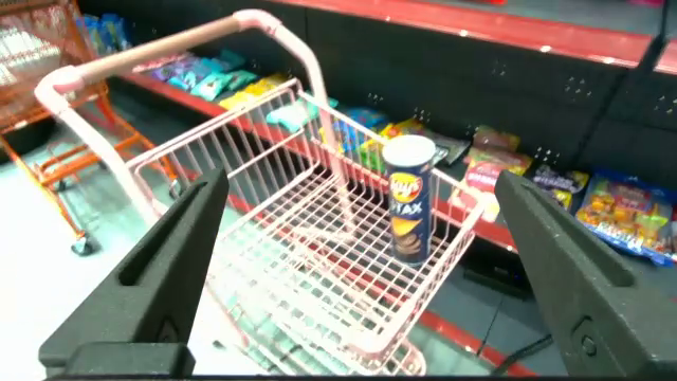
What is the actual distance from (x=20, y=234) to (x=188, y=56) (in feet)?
3.306

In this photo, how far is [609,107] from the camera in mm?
755

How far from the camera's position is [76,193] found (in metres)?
1.567

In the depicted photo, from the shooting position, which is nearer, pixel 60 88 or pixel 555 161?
pixel 60 88

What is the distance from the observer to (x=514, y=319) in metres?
1.002

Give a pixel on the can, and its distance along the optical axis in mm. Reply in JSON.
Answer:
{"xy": [410, 201], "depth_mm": 475}

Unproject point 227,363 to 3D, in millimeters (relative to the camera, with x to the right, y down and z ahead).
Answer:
(-330, 479, 1002)

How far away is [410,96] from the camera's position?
3.326ft

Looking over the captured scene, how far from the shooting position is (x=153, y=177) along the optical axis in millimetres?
1560

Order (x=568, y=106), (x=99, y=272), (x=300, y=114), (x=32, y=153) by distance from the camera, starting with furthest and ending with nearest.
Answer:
(x=32, y=153), (x=99, y=272), (x=300, y=114), (x=568, y=106)

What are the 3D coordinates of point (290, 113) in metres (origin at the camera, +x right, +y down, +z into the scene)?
(-0.149, -0.252, 1.013)

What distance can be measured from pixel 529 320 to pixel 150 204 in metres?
1.026

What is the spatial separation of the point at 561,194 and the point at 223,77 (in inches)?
42.62

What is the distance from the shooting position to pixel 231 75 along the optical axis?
3.961 feet

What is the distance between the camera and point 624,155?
78.9 centimetres

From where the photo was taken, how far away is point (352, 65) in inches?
41.91

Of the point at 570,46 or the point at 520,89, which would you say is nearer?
the point at 570,46

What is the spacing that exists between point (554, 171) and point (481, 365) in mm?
583
